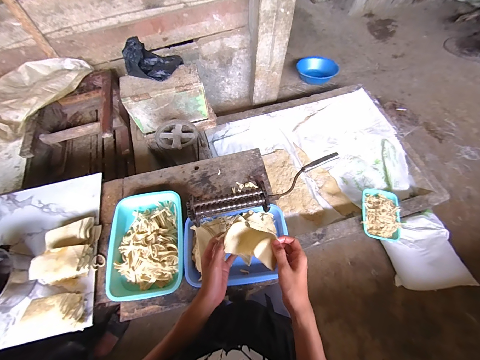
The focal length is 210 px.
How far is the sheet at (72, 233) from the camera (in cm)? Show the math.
Edges: (44, 236), (101, 229)
Real span ~ 17.7 cm
Span in the image = sqrt((101 - 44)**2 + (236 - 229)**2) = 57 px
Depth = focal length * real span / span in the image = 210 * 17.7 / 57 = 65.2 cm
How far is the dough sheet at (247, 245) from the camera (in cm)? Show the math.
Edges: (223, 240), (275, 259)
Real span ~ 12.2 cm
Span in the image = sqrt((275 - 223)**2 + (259 - 240)**2) = 55 px
Depth = focal length * real span / span in the image = 210 * 12.2 / 55 = 46.6 cm
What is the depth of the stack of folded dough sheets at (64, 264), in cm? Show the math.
Edges: (28, 272), (93, 255)
Real span ~ 19.2 cm
Span in the image = sqrt((93 - 28)**2 + (272 - 255)**2) = 67 px
Depth = focal length * real span / span in the image = 210 * 19.2 / 67 = 60.2 cm
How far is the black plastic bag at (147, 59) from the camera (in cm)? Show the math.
Edges: (127, 39), (182, 64)
Real span ~ 26.2 cm
Span in the image = sqrt((182 - 127)**2 + (64 - 39)**2) = 60 px
Depth = focal length * real span / span in the image = 210 * 26.2 / 60 = 91.7 cm
